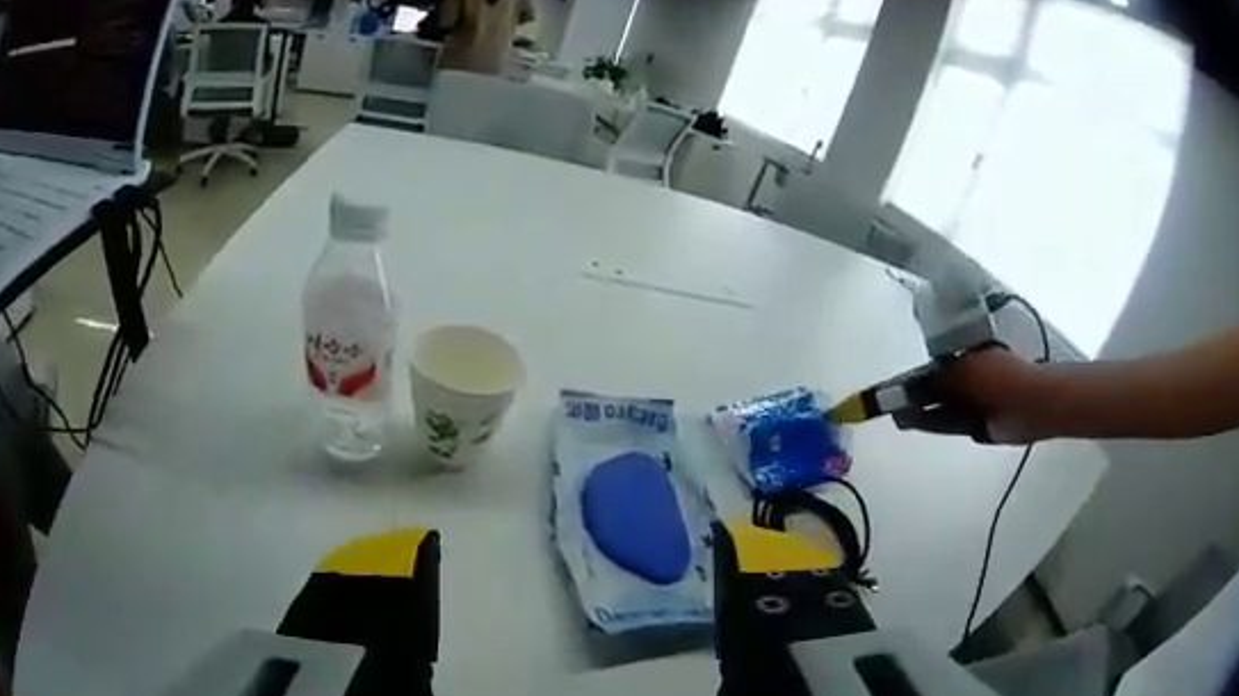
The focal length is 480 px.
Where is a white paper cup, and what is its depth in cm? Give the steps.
Position in the image: (464, 366)
Edges: (425, 450), (485, 329)
Size in the image = √((485 − 425)² + (450 − 329)²) = 135 px
Physical size ≈ 9.1 cm
Depth = focal length × physical size ÷ size in the image = 480 × 9.1 ÷ 135 = 32.4 cm
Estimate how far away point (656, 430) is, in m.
0.396
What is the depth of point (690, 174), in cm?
336.5
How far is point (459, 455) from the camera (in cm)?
30.4
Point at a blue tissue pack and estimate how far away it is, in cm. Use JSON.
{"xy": [633, 519], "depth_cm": 31.1}
